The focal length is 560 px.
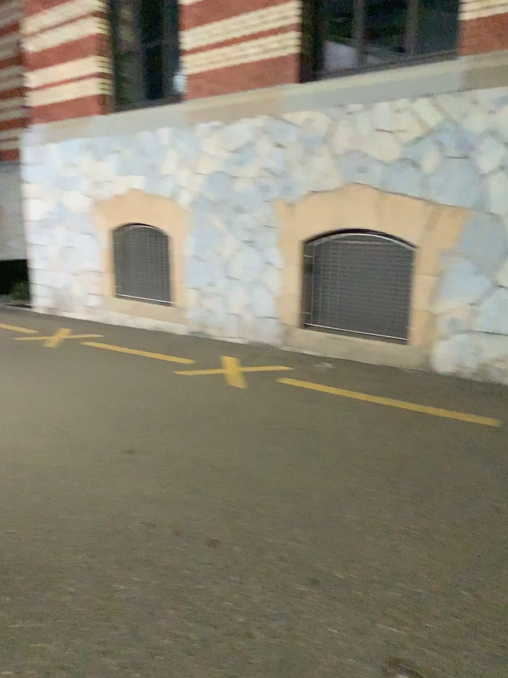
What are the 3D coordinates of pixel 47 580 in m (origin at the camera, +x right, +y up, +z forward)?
(-0.92, -1.12, 2.53)

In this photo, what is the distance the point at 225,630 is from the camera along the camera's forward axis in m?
2.18

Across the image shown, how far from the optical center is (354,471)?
11.3 ft

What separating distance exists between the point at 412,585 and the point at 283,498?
0.93 m

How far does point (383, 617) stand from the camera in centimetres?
221

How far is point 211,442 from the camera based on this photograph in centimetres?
395

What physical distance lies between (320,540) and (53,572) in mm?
1261

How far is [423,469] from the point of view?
136 inches

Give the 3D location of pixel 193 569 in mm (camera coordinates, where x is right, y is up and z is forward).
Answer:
(-273, -1083, 2561)

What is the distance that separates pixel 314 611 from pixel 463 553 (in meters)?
0.81

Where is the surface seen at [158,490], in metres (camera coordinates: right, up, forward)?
(-0.55, -0.93, 3.31)

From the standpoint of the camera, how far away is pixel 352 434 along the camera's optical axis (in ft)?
13.2

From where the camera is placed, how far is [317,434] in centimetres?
403

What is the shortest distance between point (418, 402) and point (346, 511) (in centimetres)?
185

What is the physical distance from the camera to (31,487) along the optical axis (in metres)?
3.39

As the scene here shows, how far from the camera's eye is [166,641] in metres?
2.13

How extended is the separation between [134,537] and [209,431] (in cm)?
138
